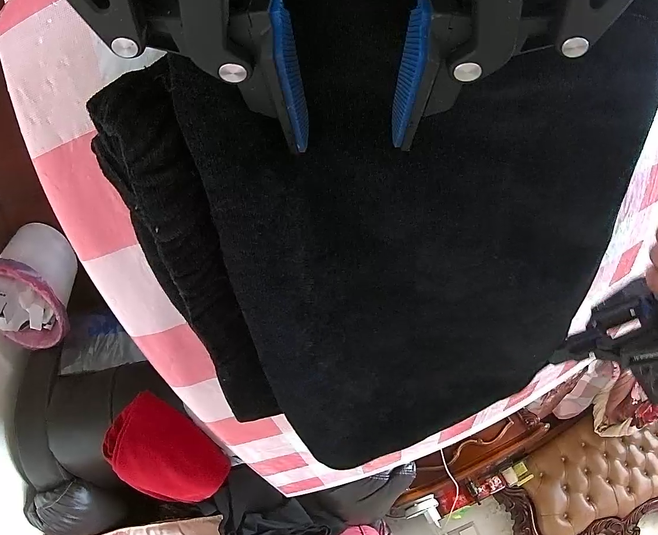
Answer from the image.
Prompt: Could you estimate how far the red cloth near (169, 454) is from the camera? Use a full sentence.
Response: The red cloth near (169, 454) has a depth from the camera of 474mm.

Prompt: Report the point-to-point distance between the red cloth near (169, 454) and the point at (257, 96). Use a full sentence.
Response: Measured point to point, the red cloth near (169, 454) and the point at (257, 96) are 570mm apart.

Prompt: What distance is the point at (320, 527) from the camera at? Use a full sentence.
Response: The depth at the point at (320, 527) is 607mm.

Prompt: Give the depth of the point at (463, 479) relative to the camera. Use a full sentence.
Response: The distance from the camera to the point at (463, 479) comes out to 967mm.

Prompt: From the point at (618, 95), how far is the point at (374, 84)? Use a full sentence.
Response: The vector from the point at (618, 95) to the point at (374, 84) has a length of 127mm.

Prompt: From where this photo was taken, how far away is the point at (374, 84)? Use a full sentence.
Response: The estimated depth of the point at (374, 84) from the camera is 111mm.

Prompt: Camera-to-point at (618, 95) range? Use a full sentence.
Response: The distance between the lens and the point at (618, 95) is 117mm.

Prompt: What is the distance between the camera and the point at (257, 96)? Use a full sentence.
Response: The depth of the point at (257, 96) is 84mm.

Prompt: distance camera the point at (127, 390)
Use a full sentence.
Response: The point at (127, 390) sits 596mm from the camera.

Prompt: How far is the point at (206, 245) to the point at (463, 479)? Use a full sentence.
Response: Between the point at (206, 245) and the point at (463, 479), the distance is 1198mm.

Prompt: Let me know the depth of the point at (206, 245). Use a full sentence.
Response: In camera coordinates, the point at (206, 245) has a depth of 127mm.

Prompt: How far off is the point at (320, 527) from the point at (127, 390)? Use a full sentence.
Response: The 3D distance between the point at (127, 390) and the point at (320, 527) comes to 473mm.

